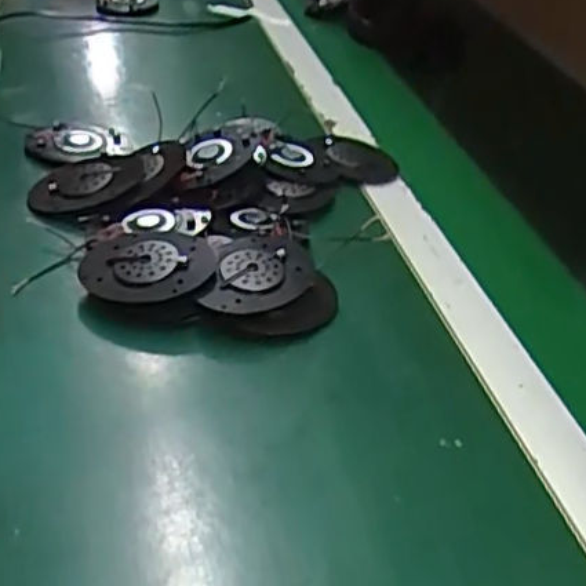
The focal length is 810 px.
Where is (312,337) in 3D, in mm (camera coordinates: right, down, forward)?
(12, 27, 506)

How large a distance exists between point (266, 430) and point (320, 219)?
22.5cm

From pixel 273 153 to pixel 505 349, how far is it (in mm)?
246

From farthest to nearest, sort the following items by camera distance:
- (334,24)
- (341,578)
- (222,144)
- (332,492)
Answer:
(334,24)
(222,144)
(332,492)
(341,578)

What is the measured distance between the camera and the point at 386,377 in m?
0.484

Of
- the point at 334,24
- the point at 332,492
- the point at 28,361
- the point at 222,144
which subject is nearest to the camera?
the point at 332,492

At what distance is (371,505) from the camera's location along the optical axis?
16.12 inches

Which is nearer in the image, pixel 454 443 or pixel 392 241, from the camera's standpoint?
pixel 454 443

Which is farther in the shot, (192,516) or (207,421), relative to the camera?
(207,421)

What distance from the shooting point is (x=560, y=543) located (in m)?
0.395

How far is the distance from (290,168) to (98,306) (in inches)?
8.52

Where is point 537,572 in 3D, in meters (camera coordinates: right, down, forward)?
(0.115, 0.132, 0.381)

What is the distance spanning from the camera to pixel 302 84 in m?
0.831

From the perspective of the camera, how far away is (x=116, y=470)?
413 millimetres

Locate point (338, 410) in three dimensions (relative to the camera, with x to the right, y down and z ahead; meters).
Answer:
(0.026, 0.066, 0.458)

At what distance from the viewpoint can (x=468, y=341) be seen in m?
0.521

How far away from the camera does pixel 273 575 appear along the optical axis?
0.371 metres

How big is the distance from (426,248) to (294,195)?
109 millimetres

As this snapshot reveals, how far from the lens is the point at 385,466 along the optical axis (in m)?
0.430

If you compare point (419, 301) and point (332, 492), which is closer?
point (332, 492)

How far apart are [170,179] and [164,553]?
0.984 ft

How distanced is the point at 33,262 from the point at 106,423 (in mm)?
148

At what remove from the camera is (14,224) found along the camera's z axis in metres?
0.570
